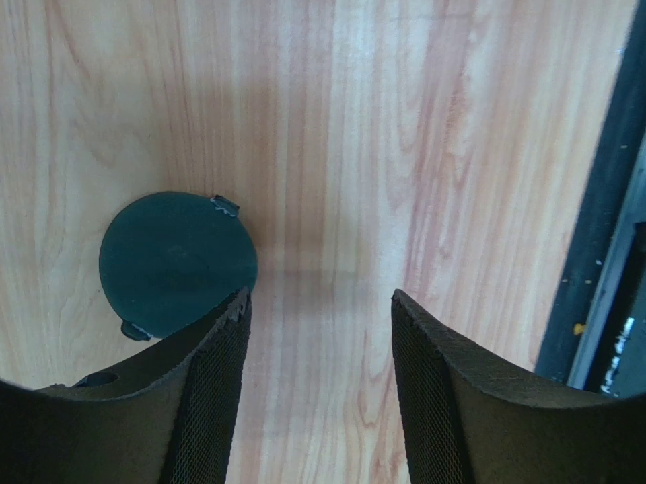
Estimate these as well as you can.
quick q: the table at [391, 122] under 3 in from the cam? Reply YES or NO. NO
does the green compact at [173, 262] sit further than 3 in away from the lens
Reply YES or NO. YES
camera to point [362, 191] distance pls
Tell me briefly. It's about 6.1 in away.
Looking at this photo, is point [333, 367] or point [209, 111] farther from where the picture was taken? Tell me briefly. Point [333, 367] is more distant.
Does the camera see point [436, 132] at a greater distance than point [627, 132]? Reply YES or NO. NO
